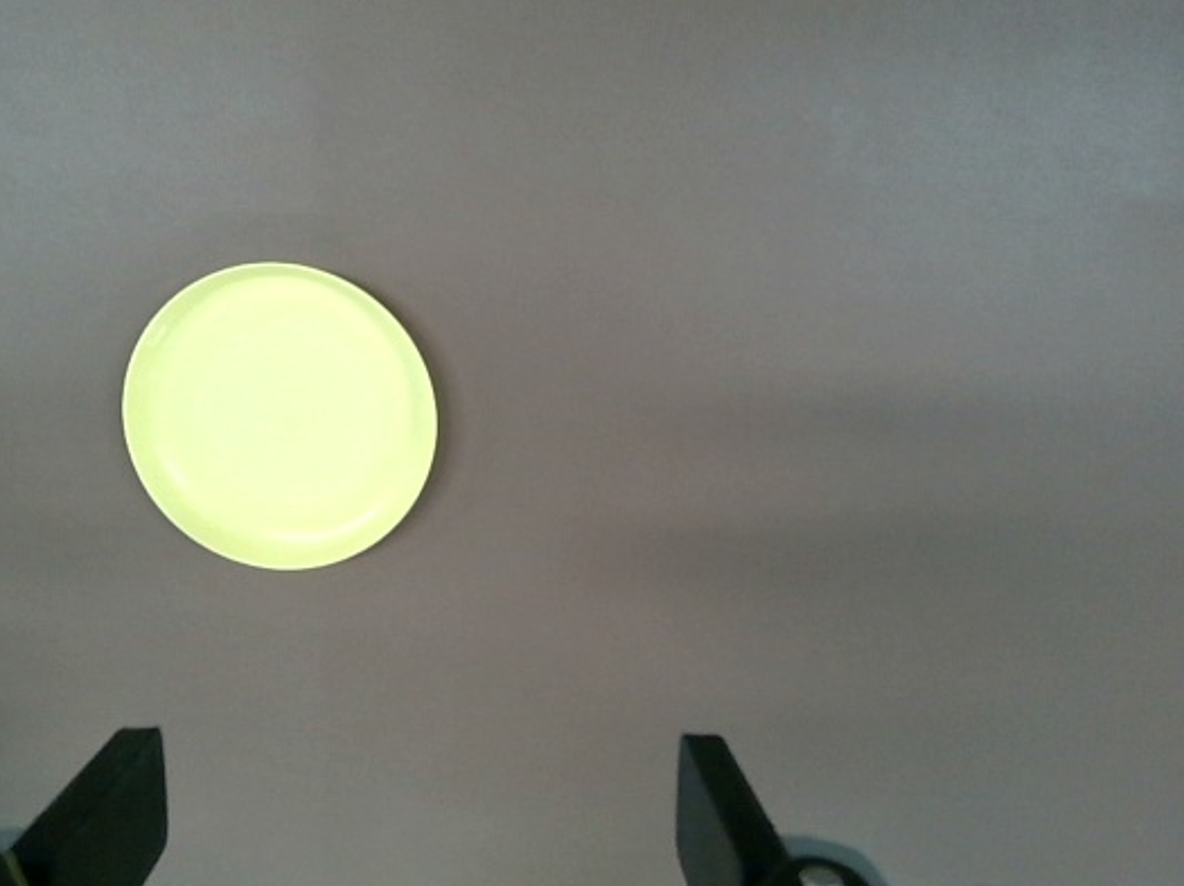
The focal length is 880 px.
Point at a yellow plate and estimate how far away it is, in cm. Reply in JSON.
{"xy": [280, 406], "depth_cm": 52.5}
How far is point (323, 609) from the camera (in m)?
0.559
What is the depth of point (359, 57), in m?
0.483
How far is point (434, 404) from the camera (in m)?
0.513
